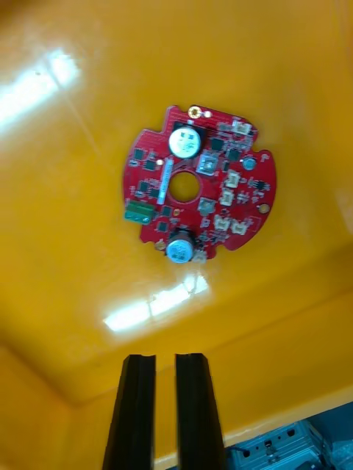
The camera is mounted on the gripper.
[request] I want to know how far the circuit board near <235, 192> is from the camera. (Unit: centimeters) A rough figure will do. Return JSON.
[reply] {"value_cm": 17}
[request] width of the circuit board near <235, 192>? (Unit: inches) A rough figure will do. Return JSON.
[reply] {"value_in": 4}
